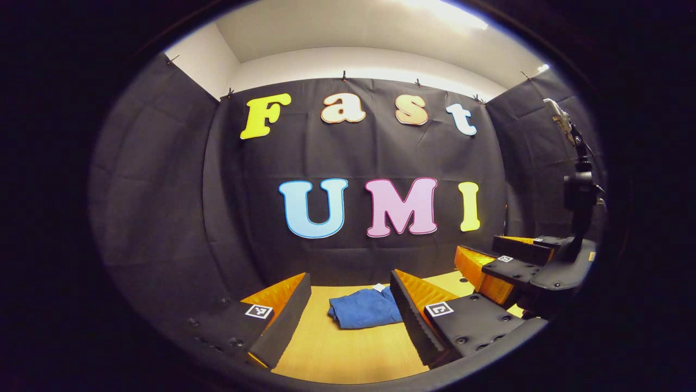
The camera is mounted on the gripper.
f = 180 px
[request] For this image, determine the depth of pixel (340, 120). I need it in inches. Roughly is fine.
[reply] 32
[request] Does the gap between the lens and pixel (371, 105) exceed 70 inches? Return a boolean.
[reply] False
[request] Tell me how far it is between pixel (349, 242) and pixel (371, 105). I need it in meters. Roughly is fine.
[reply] 0.82
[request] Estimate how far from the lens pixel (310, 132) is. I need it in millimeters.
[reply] 803
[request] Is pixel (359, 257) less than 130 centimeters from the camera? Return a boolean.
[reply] True
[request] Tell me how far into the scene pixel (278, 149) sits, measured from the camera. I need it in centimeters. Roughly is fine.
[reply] 79
